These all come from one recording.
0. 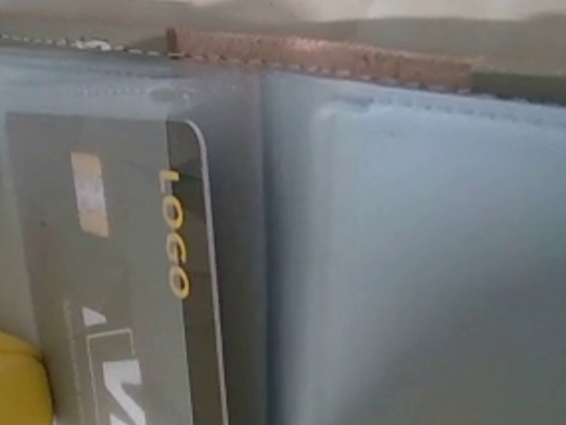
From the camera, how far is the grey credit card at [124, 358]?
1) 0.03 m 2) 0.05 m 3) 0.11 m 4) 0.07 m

3) 0.11 m

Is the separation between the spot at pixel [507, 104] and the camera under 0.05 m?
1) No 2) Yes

1) No

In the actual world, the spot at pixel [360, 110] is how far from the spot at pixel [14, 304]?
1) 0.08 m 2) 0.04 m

1) 0.08 m

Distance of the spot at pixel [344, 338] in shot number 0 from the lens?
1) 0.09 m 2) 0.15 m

1) 0.09 m

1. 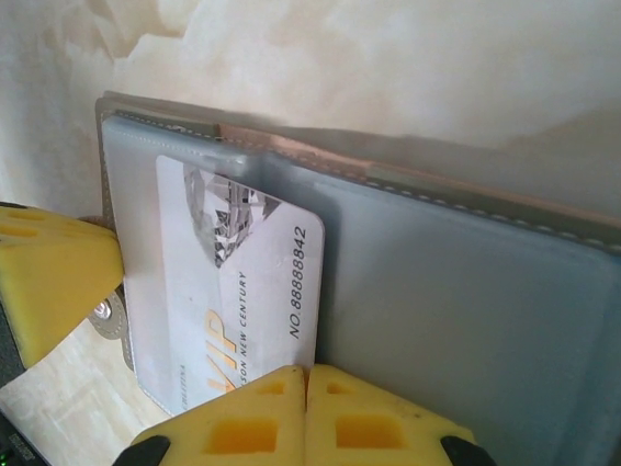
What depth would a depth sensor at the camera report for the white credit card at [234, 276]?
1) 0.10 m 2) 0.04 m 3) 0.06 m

1) 0.10 m

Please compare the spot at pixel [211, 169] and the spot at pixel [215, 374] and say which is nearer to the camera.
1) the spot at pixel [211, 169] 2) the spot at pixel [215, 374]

1) the spot at pixel [211, 169]

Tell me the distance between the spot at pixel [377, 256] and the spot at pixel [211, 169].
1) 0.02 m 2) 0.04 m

2) 0.04 m

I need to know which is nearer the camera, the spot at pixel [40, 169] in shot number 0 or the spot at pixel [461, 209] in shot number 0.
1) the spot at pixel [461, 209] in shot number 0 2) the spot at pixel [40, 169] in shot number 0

1) the spot at pixel [461, 209] in shot number 0

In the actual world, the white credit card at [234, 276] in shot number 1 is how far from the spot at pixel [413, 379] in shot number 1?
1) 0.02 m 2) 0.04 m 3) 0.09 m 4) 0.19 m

2) 0.04 m

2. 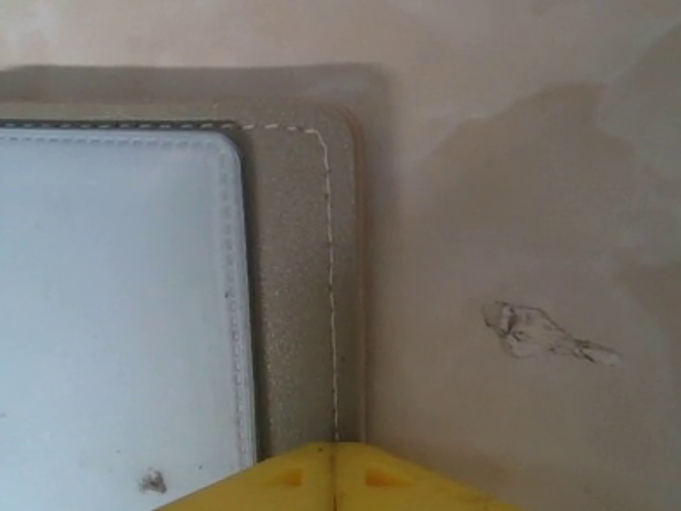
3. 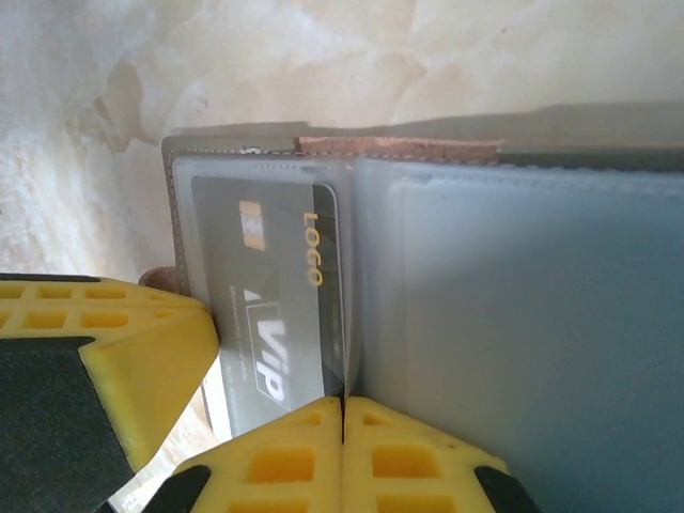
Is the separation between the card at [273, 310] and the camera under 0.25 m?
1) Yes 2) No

1) Yes

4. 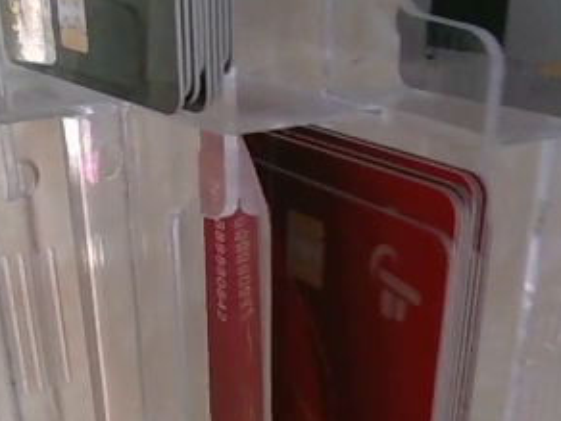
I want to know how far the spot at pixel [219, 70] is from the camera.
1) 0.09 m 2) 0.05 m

1) 0.09 m

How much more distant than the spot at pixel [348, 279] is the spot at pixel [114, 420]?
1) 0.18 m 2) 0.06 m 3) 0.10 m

2) 0.06 m

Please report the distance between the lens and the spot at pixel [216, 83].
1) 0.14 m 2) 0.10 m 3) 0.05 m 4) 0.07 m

2) 0.10 m

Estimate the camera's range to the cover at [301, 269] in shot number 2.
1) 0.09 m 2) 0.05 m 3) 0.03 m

1) 0.09 m

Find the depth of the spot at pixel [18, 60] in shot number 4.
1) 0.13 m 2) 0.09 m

1) 0.13 m

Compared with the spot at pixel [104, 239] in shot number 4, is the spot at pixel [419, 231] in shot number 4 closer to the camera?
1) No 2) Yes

2) Yes

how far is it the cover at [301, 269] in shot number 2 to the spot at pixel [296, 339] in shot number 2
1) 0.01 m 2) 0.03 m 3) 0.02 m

1) 0.01 m

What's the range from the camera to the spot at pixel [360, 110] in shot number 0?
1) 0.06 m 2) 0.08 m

2) 0.08 m

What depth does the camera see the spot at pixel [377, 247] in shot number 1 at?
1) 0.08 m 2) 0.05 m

1) 0.08 m

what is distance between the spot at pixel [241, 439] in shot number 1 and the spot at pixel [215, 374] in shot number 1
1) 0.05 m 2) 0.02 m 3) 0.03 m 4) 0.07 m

1) 0.05 m

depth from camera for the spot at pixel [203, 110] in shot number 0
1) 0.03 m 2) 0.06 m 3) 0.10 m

3) 0.10 m

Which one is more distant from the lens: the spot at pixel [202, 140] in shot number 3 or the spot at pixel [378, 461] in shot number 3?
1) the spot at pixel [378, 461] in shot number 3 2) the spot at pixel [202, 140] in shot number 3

2) the spot at pixel [202, 140] in shot number 3

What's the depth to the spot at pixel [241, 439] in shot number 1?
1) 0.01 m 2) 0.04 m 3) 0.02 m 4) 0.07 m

4) 0.07 m

